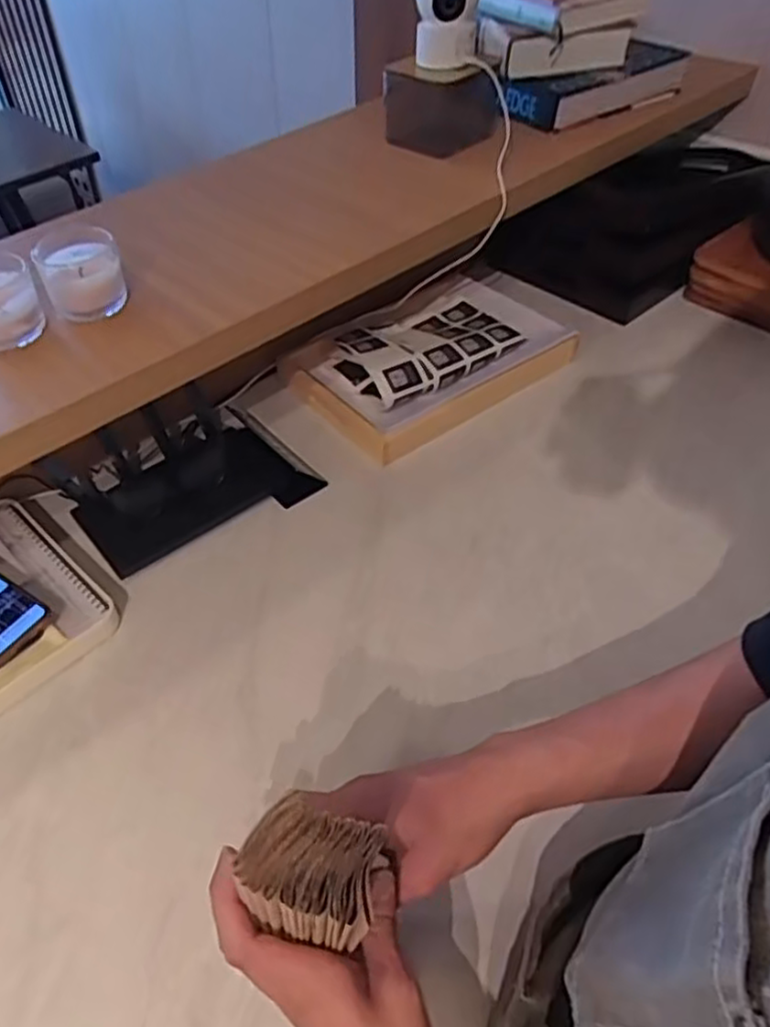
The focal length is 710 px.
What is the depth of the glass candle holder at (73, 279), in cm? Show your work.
Endpoints: (66, 227), (97, 320)
Physical size ≈ 9.7 cm
Size in pixels = √((97 - 66)² + (320 - 227)²) = 98 px
Depth = focal length × physical size / size in pixels = 710 × 9.7 / 98 = 70.3 cm
